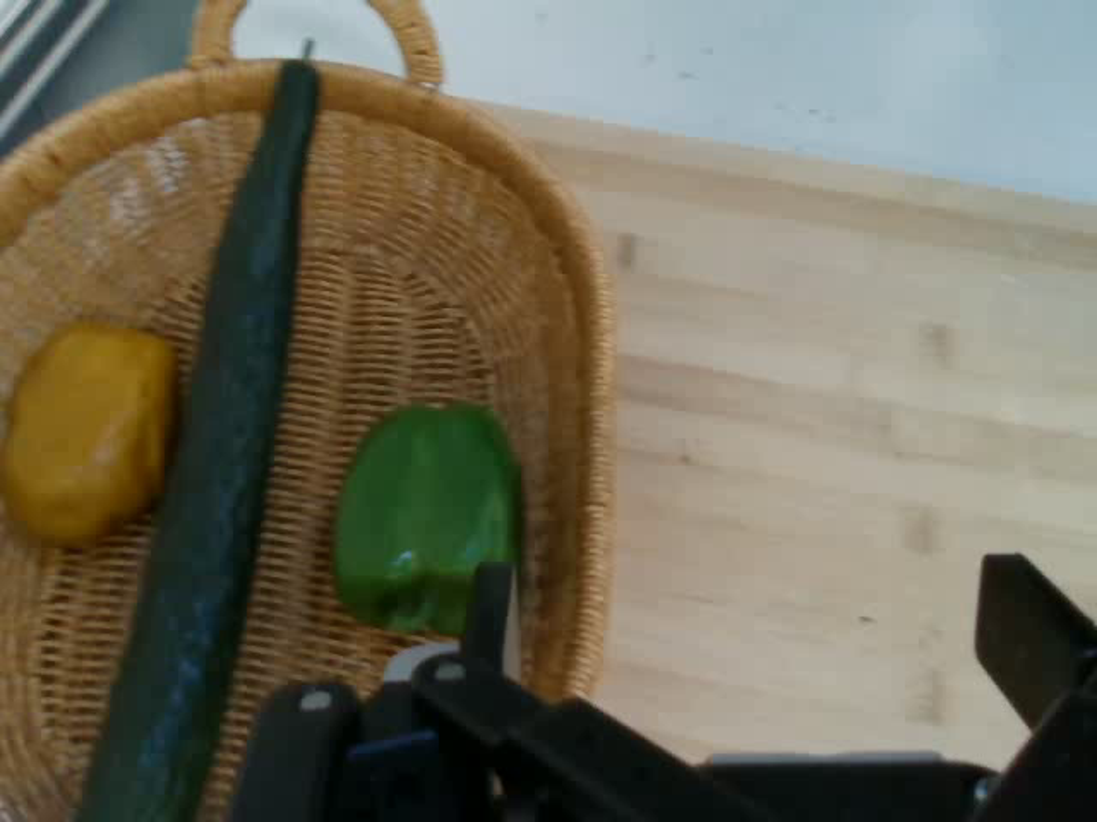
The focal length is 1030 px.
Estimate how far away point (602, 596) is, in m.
0.358
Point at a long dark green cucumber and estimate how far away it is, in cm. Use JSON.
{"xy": [215, 463], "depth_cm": 37.7}
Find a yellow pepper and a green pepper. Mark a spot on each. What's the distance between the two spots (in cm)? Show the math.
Yellow pepper: pixel (88, 432), depth ≈ 37.5 cm
Green pepper: pixel (424, 514), depth ≈ 35.9 cm
Offset in the image plane ≈ 12.5 cm
Depth offset = 37.5 - 35.9 = 1.6 cm
Total distance = √(offset in the image plane² + depth offset²) = √(12.5² + 1.6²) = 12.6 cm
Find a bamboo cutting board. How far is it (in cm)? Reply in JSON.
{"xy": [823, 446], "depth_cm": 47.9}
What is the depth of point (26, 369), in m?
0.391
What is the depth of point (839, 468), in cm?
47.4
